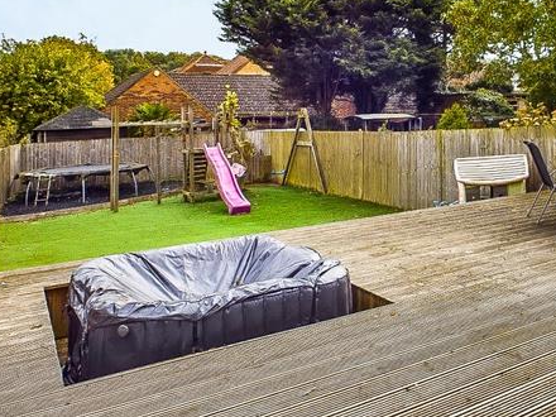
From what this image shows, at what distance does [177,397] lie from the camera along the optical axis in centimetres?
233

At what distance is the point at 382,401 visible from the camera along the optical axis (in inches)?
85.4

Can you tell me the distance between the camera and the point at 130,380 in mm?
2507

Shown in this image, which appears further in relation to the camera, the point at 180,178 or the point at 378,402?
the point at 180,178

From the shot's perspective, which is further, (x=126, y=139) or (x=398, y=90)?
(x=398, y=90)

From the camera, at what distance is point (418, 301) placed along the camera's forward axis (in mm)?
3294

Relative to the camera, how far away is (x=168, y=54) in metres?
60.5

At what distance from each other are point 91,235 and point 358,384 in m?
7.57

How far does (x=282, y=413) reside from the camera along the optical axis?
2.14m

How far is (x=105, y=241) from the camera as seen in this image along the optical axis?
8.64 m

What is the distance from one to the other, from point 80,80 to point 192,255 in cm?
2198

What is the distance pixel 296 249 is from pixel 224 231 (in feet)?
16.0

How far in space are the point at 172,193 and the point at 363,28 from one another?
9908 millimetres

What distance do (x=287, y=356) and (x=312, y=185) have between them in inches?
445

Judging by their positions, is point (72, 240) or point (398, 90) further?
point (398, 90)

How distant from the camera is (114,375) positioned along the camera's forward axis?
8.33ft

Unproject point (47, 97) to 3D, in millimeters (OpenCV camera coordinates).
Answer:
(-7825, -3950, 20800)

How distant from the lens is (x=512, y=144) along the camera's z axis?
27.3 feet

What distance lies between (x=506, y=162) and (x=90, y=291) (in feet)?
18.9

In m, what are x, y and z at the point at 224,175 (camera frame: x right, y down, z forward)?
(-0.95, -0.69, 11.12)

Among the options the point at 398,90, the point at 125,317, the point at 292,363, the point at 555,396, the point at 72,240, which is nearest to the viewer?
the point at 555,396

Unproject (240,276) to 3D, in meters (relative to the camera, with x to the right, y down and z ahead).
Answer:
(-0.25, 0.48, 4.53)

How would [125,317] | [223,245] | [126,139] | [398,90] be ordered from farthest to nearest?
[398,90] → [126,139] → [223,245] → [125,317]
